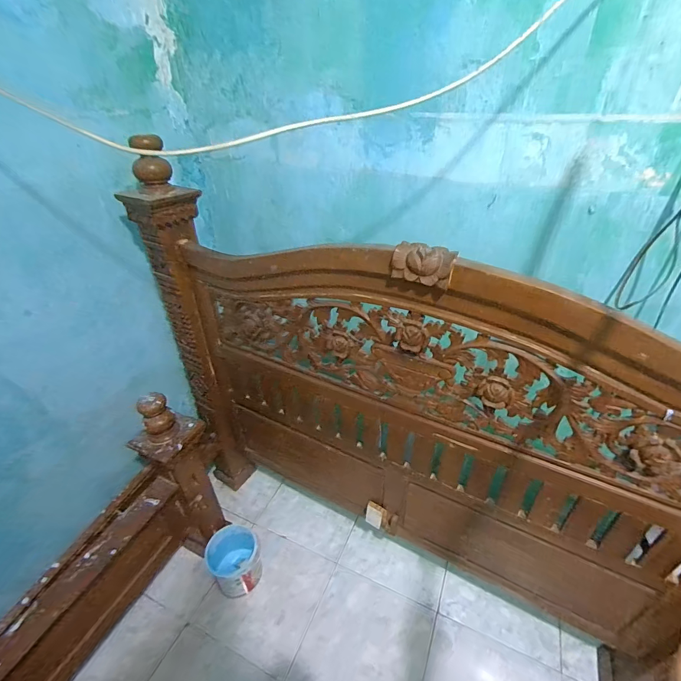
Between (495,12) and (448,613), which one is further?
(448,613)

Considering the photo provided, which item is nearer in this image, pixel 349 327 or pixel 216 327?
pixel 349 327

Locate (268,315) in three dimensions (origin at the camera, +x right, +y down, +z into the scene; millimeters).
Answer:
(-214, -75, 1100)

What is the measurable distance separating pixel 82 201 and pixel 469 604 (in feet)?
5.937

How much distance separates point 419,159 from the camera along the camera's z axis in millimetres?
1074

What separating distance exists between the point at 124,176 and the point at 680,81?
4.731ft

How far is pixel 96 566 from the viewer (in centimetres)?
103.8

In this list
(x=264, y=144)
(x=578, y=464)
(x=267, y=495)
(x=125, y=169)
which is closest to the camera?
(x=578, y=464)

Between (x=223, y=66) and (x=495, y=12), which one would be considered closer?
(x=495, y=12)

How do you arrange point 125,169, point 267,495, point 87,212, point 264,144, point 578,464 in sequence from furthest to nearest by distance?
point 267,495 > point 264,144 > point 125,169 > point 87,212 > point 578,464

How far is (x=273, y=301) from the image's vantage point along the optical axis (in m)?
1.067

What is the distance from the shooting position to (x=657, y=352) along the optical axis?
625 mm

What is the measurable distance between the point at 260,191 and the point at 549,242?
979 millimetres

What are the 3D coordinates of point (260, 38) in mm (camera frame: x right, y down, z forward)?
(-240, -909, 1108)

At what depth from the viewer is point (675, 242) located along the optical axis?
2.932 feet

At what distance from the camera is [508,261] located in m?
1.110

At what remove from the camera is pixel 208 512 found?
1.359m

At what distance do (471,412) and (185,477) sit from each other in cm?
94.2

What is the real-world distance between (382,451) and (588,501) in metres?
0.524

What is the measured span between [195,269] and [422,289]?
2.400 ft

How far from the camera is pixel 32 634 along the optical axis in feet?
2.995

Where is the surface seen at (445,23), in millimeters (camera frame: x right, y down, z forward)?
(258, -777, 905)

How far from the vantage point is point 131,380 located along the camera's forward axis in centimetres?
134.6
